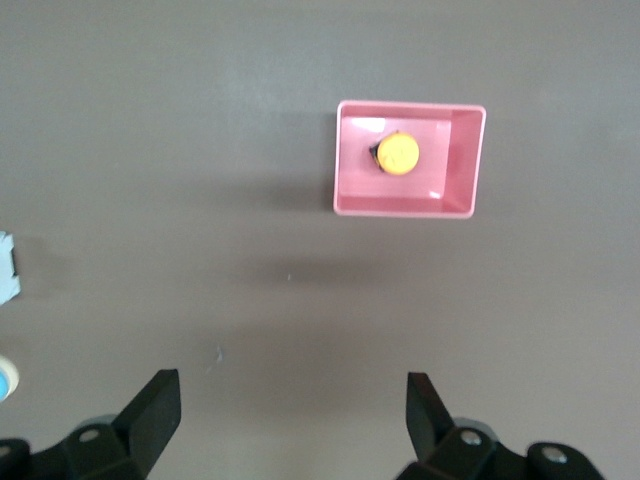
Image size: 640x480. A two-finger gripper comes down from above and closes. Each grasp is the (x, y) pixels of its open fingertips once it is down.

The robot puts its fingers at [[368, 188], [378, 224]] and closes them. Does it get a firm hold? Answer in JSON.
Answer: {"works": false, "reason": "off_balance"}

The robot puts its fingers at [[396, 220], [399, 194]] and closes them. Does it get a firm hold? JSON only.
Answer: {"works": true}

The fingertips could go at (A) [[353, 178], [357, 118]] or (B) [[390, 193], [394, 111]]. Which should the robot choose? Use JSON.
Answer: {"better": "B", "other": "misses"}

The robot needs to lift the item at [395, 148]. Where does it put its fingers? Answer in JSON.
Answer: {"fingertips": [[386, 182], [395, 123]]}

